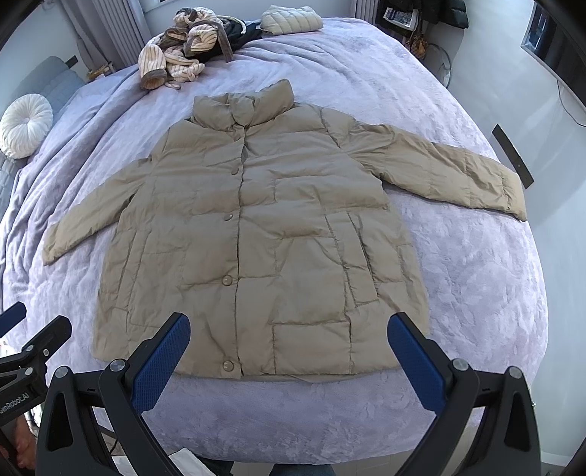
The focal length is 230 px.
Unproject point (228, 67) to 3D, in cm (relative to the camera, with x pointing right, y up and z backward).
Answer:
(-22.5, 62.0, -66.2)

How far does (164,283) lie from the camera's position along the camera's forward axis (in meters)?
0.33

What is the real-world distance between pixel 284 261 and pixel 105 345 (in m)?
0.34

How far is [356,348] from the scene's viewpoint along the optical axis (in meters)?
0.27

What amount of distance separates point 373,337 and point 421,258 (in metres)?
0.16

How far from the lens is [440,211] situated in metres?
0.38

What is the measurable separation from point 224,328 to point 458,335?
0.35m

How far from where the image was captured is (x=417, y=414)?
233mm

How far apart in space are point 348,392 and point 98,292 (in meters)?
0.46

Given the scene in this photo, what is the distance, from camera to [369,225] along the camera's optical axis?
13.75 inches

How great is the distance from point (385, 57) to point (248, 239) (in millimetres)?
859

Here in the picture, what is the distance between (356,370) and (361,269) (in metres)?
0.14

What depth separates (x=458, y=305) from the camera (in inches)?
11.84

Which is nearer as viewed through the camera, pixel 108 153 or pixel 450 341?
pixel 450 341

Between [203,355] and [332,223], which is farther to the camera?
[332,223]

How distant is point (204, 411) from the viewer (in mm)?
255

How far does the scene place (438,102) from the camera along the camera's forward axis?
1.641 feet

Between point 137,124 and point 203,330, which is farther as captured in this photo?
point 137,124

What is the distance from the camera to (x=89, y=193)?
17.93 inches

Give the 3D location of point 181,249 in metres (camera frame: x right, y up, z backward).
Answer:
(-0.180, -0.018, -0.351)

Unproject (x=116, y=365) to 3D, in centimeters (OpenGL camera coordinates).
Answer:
(-6.6, -4.7, -5.9)
